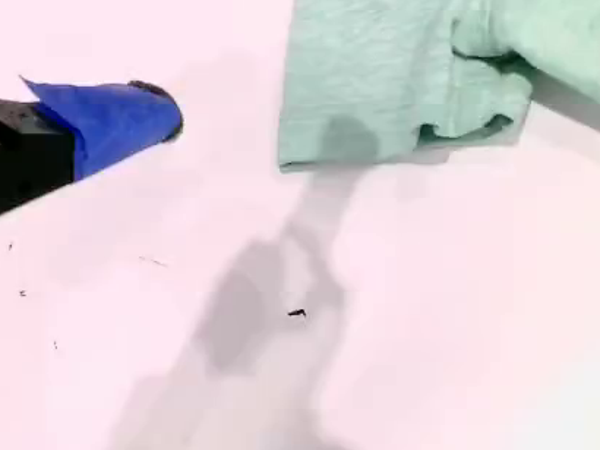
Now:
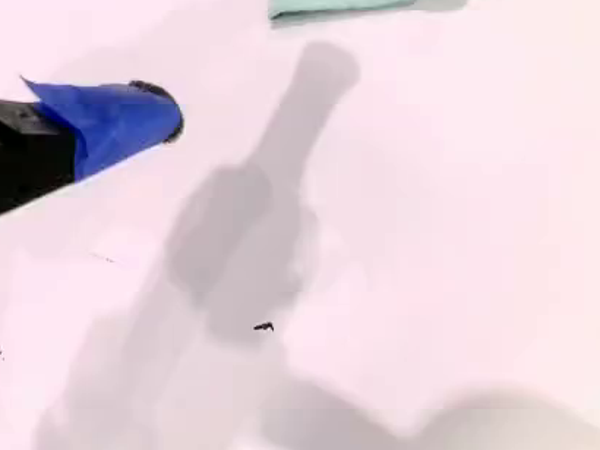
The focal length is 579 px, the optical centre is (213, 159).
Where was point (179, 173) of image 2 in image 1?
[210, 179]
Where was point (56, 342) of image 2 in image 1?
[101, 331]
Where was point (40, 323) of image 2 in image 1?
[85, 315]
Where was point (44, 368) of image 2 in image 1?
[91, 355]
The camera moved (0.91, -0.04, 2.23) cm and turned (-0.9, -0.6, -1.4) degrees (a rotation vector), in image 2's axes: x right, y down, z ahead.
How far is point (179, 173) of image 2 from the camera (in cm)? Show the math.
Match in image 1: (210, 179)
Lens distortion: small
With the camera's turn undone = (210, 179) rotated by (0.9, 0.6, 1.4) degrees = (216, 170)
Parallax in x = 216 − 179 = 37 px
Pixels from centre = 216 − 213 = 3 px
Depth = (focal length × move right − pixels from centre × move ahead) / parallax = (579 × 0.91 − 3 × 2.23) / 37 = (526.89 − 6.69) / 37 = 520.2 / 37 = 14.1 cm
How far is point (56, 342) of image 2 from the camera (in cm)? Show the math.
Match in image 1: (101, 331)
Lens distortion: small
With the camera's turn undone = (101, 331) rotated by (0.9, 0.6, 1.4) degrees = (104, 318)
Parallax in x = 104 − 56 = 48 px
Pixels from centre = 104 − 213 = -109 px
Depth = (focal length × move right − pixels from centre × move ahead) / parallax = (579 × 0.91 − (-109) × 2.23) / 48 = (526.89 − (-243.07)) / 48 = 769.96 / 48 = 16.0 cm
